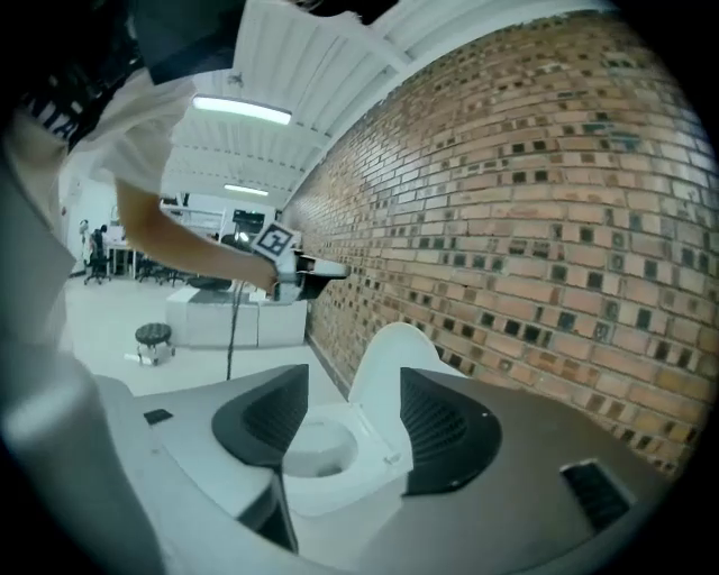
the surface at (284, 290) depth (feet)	1.0
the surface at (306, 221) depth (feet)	8.1
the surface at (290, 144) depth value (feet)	8.1
